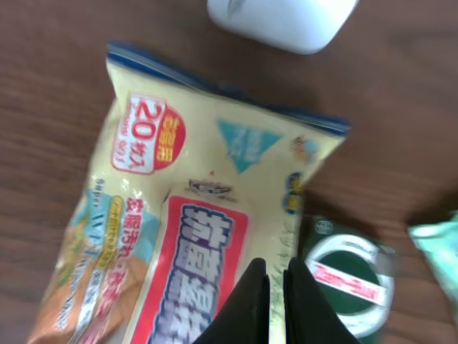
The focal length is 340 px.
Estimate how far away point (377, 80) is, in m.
0.265
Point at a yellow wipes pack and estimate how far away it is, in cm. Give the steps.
Location: (205, 161)
Edges: (83, 195), (293, 253)
Size in pixels = √((293 - 83)² + (253 - 195)²) = 218 px
True size ≈ 10.5 cm
Distance = focal length × true size / size in pixels = 340 × 10.5 / 218 = 16.4 cm
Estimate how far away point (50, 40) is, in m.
0.189
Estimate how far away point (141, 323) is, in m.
0.147
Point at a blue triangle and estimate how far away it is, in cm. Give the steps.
Location: (249, 141)
Edges: (239, 173), (250, 127)
Size in pixels = √((250 - 239)² + (173 - 127)²) = 47 px
True size ≈ 2.4 cm
Distance = focal length × true size / size in pixels = 340 × 2.4 / 47 = 17.4 cm
